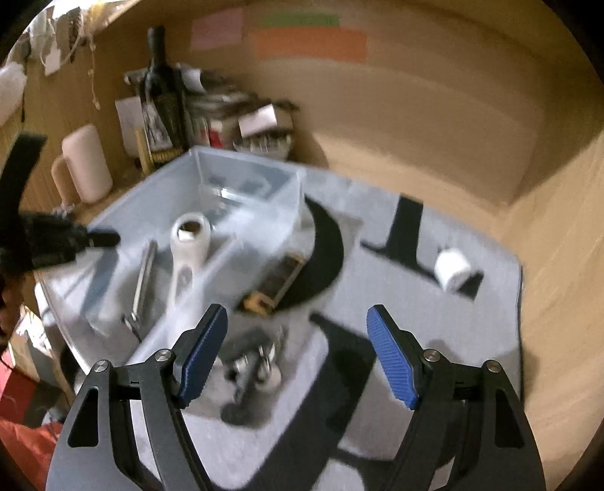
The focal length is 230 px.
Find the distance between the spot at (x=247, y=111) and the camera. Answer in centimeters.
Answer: 33cm.
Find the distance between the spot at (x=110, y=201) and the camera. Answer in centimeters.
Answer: 34cm.
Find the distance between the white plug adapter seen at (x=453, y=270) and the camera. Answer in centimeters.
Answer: 21cm.
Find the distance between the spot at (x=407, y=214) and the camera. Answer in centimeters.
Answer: 31cm.
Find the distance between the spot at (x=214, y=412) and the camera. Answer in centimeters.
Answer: 14cm.
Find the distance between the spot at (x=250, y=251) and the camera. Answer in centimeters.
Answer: 20cm.
